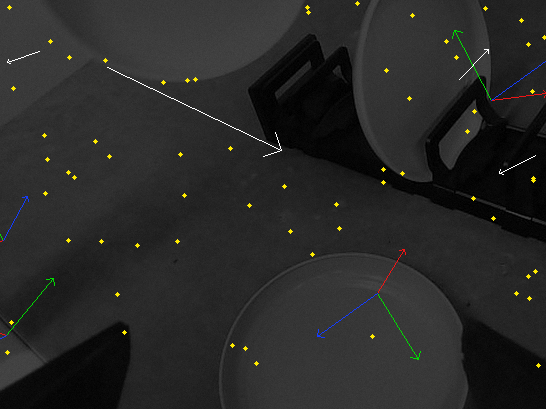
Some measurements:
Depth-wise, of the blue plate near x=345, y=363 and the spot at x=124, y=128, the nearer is the blue plate near x=345, y=363.
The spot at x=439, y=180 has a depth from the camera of 49.6 cm.
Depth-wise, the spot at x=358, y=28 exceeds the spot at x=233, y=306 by 26.5 cm.
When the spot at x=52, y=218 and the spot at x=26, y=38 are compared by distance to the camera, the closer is the spot at x=52, y=218.
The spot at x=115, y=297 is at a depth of 55.0 cm.
